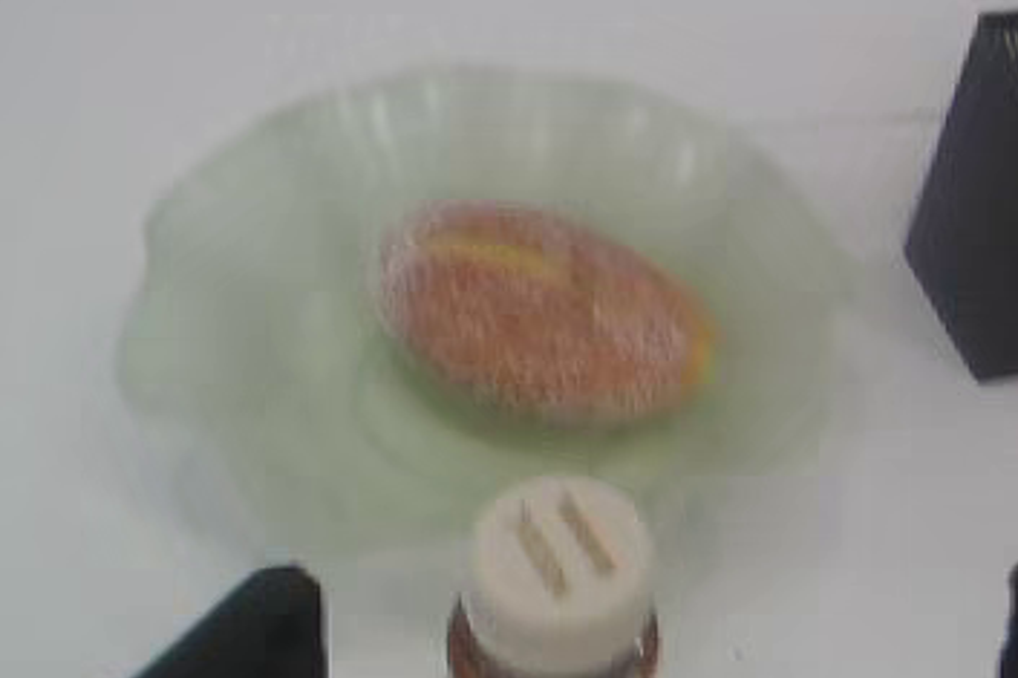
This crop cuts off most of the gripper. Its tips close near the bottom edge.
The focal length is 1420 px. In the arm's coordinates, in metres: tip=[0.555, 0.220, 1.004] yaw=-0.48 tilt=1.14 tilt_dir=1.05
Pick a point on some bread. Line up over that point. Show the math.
Bread: at (529, 310)
Going straight down, the gripper lands: below the picture
Error right in the picture ≈ -0.016 m
Error up in the picture ≈ 0.225 m
Picture right, in the arm's axes = (cos(yaw), sin(yaw)) = (cos(-0.48), sin(-0.48)) = (0.887, -0.462)
Picture up, in the arm's axes = (-sin(yaw), cos(yaw)) = (0.462, 0.887)
Move = error right · picture right + error up · picture up = -0.016 · (0.887, -0.462) + 0.225 · (0.462, 0.887) = (0.090, 0.207) m
Goal = tip + move = (0.555, 0.220) + (0.090, 0.207) = (0.645, 0.427) m
Distance to move = √(0.090² + 0.207²) = 0.226 m
Already lined up (within 0.02 m)? 0.226 ≥ 0.02, so no
